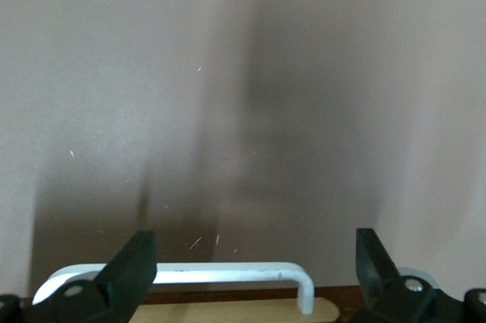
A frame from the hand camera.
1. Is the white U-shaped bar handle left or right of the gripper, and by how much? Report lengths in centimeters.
7.0 to the left
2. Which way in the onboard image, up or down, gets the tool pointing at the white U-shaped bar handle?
down
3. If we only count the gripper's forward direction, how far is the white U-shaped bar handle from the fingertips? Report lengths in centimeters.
9.1
